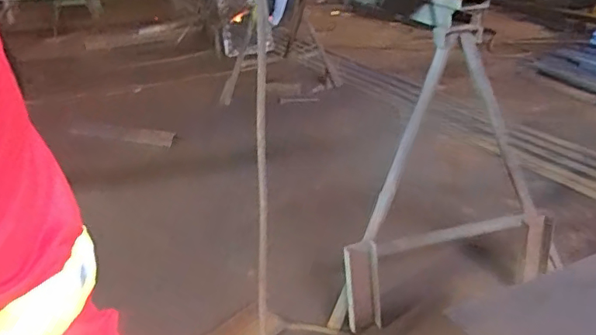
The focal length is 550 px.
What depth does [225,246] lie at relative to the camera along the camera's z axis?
189.7cm

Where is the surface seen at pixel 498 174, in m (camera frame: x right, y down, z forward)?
(0.800, 0.026, 2.162)

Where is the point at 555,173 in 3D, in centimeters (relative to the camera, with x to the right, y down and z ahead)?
(118.0, 2.7, 248.1)

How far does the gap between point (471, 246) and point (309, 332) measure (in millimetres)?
707

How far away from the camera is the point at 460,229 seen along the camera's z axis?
150.3 centimetres

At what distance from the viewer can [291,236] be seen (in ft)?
6.649

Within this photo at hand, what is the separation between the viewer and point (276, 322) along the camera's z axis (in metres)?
1.464

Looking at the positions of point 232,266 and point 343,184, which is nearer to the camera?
point 232,266

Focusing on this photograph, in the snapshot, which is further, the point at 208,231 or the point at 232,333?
the point at 208,231

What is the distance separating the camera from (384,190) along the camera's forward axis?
4.568 feet

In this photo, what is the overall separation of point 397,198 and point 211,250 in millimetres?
803

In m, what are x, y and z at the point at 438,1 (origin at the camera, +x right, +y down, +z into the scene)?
(0.326, -0.386, 1.248)

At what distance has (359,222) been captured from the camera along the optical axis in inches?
81.97

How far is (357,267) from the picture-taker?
143.6 cm

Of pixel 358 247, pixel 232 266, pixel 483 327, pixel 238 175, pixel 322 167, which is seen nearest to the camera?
pixel 483 327

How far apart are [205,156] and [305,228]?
64.1 cm

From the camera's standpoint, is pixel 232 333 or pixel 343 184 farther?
pixel 343 184

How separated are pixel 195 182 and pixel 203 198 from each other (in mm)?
164

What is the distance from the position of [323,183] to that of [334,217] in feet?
0.873

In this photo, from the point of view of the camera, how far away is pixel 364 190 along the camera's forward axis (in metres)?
2.313

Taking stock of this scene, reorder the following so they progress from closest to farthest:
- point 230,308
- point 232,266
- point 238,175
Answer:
point 230,308 < point 232,266 < point 238,175

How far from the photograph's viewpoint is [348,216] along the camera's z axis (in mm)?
2117

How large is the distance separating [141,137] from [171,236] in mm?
853
